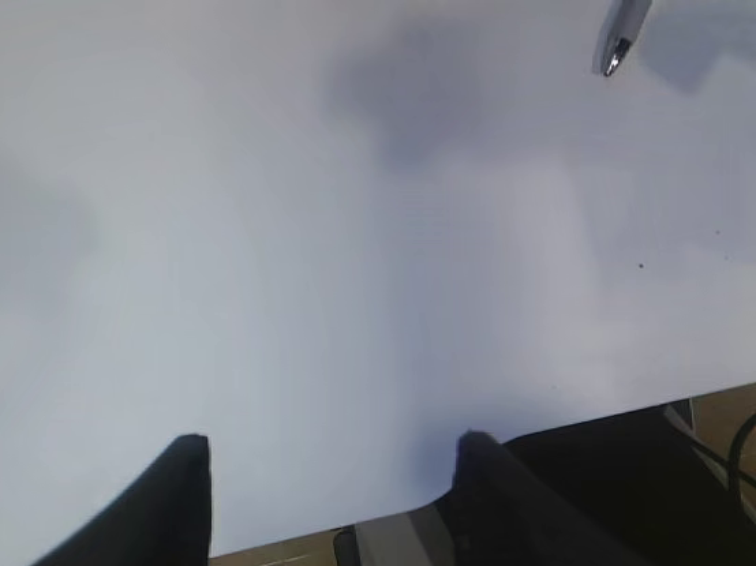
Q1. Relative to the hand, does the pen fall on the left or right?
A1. right

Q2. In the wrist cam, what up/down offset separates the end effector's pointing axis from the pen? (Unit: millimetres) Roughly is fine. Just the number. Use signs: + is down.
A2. -81

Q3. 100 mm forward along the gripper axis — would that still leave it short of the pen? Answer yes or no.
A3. yes

